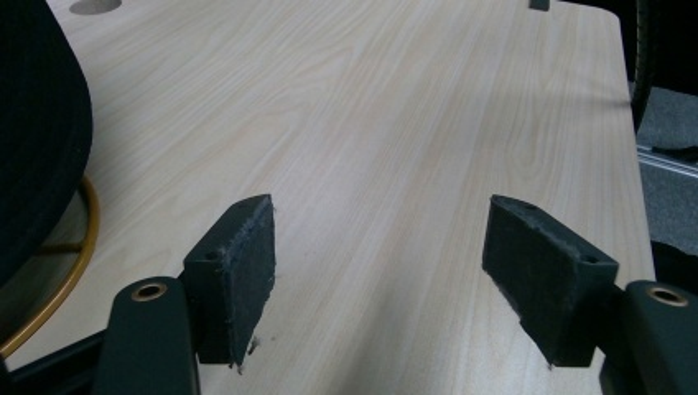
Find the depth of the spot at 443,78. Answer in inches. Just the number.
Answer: 11.8
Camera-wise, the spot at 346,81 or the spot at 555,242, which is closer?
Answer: spot at 555,242
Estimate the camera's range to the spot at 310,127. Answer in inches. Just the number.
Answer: 10.0
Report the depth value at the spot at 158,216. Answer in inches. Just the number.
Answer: 7.9
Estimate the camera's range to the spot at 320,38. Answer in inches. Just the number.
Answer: 13.2
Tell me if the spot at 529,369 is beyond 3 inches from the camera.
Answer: Yes.
